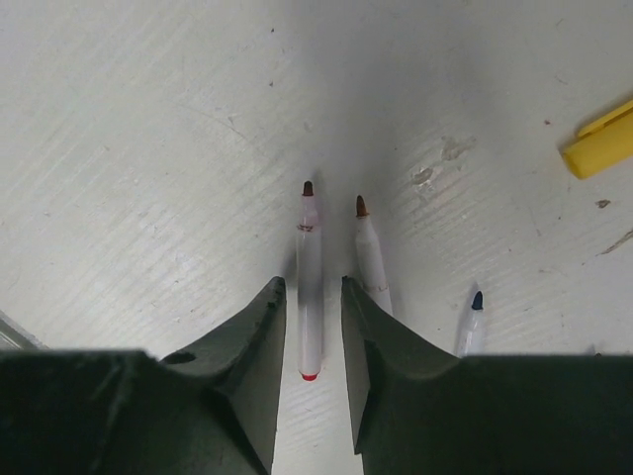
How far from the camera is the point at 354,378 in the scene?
102 mm

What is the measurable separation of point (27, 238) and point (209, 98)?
0.332ft

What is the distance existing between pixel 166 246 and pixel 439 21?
122 mm

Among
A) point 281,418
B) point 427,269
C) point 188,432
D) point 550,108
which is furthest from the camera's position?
point 281,418

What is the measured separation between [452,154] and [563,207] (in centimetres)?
4.2

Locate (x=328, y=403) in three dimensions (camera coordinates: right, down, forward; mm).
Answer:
(5, 77, 181)

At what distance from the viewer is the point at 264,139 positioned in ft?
0.421

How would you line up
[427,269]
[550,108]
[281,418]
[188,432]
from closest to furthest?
[188,432]
[550,108]
[427,269]
[281,418]

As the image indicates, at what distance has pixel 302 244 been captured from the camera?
144 mm

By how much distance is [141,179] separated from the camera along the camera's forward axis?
14.0 cm

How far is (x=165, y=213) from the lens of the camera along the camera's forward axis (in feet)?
0.475

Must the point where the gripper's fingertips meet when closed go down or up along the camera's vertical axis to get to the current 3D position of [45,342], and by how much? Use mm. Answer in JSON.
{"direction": "down", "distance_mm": 32}

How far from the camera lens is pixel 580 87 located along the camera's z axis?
11.2 cm

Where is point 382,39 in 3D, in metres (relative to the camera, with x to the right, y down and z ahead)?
(0.019, -0.059, 0.112)

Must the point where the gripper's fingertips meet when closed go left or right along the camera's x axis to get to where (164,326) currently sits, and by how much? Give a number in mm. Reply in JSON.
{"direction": "left", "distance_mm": 67}

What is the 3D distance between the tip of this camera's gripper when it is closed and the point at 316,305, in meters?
0.010

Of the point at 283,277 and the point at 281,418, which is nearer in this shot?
the point at 283,277

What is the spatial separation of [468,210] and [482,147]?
21mm

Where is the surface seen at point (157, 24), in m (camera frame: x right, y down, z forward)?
(-0.049, -0.066, 0.116)

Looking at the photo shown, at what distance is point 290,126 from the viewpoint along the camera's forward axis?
12.6cm

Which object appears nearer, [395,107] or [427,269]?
[395,107]

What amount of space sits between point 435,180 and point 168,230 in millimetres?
100

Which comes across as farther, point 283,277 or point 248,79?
point 283,277

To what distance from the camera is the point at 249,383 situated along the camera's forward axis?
0.067 meters

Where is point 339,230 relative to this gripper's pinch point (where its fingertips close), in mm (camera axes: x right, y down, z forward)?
(9, -21, -9)

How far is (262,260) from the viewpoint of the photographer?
0.491ft

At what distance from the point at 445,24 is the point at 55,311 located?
0.631 ft
